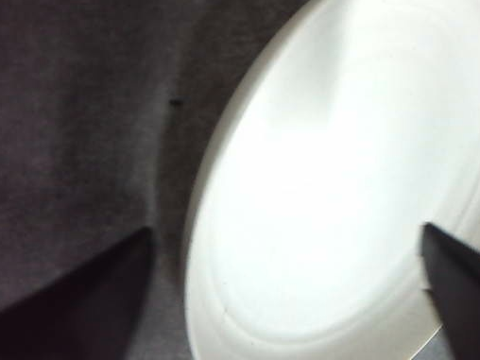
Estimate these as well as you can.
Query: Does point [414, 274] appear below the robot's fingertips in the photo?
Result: yes
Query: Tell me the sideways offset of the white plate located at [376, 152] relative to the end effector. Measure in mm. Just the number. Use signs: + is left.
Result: -36
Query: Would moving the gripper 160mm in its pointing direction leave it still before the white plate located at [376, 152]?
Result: no
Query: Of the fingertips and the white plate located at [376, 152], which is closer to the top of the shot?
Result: the white plate located at [376, 152]
